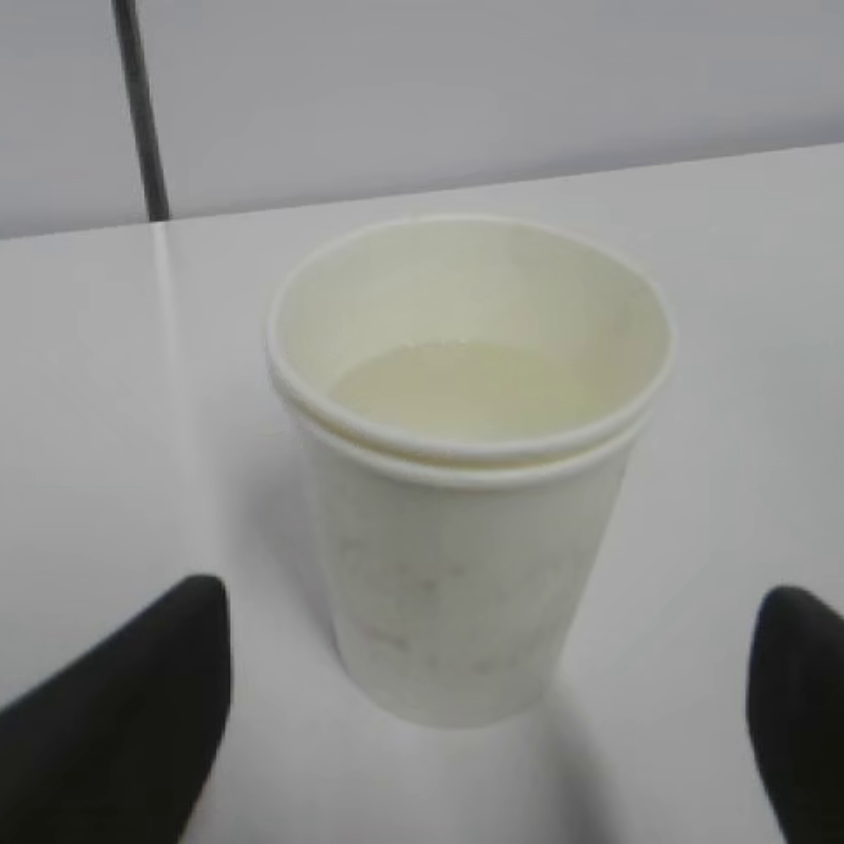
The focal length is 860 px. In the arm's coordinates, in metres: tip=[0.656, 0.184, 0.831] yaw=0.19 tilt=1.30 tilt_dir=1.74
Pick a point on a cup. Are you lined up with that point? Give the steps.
Cup: pixel (470, 510)
Going straight down, the gripper lands at: (461, 835)
Gap right in the image: about -0.005 m
Gap up in the image: about 0.013 m
Image right, in the arm's axes = (cos(yaw), sin(yaw)) = (cos(0.19), sin(0.19)) = (0.982, 0.189)
Image up, in the arm's axes = (-sin(yaw), cos(yaw)) = (-0.189, 0.982)
Move = gap right * image right + gap up * image up = -0.005 * (0.982, 0.189) + 0.013 * (-0.189, 0.982) = (-0.007, 0.012) m
New position = tip + move = (0.656, 0.184) + (-0.007, 0.012) = (0.649, 0.196) m
Length of the move = sqrt((-0.007)^2 + 0.012^2) = 0.014 m
Lined up (within 0.02 m)? 0.014 < 0.02, so yes
